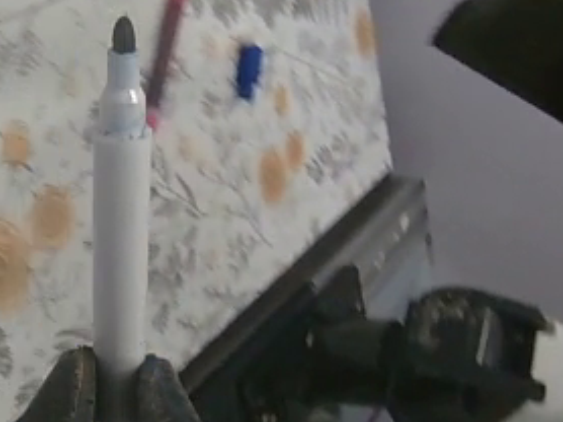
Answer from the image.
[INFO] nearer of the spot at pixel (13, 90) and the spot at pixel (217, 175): spot at pixel (13, 90)
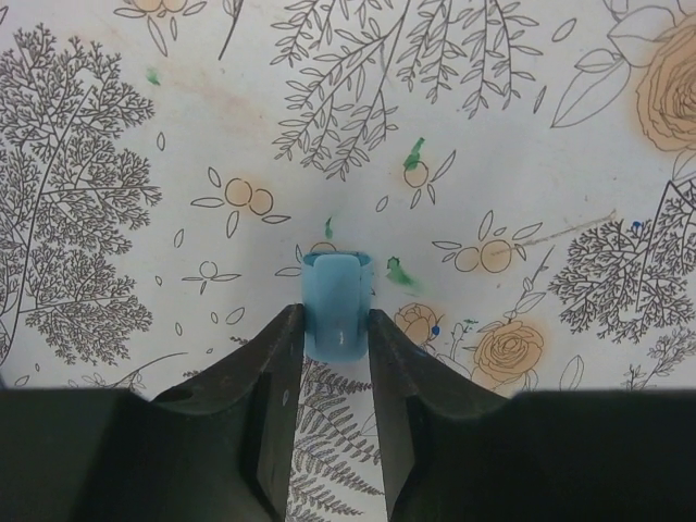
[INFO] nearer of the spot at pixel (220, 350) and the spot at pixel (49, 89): spot at pixel (49, 89)
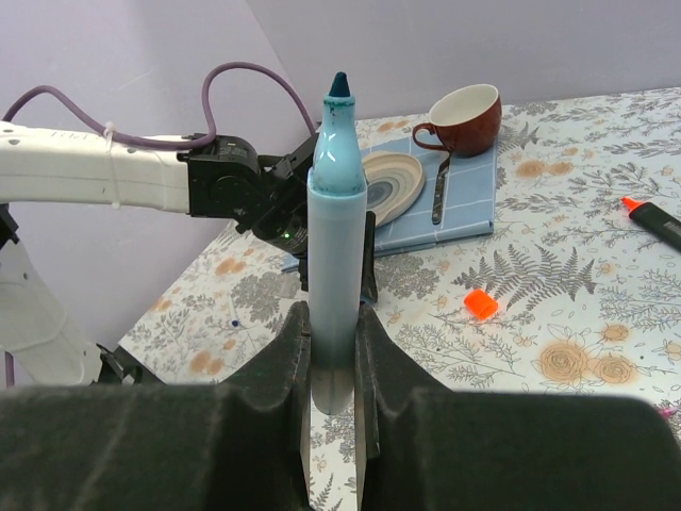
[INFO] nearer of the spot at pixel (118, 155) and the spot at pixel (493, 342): spot at pixel (118, 155)
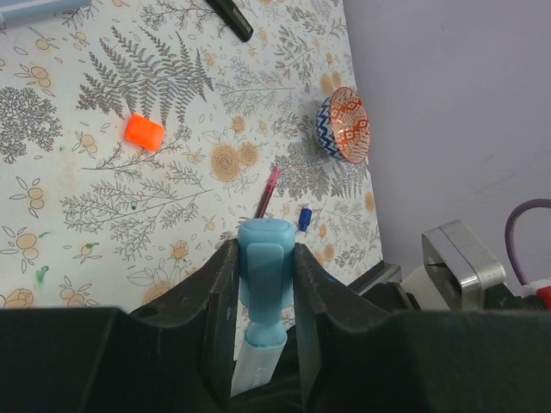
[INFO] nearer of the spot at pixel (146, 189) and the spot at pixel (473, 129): spot at pixel (146, 189)
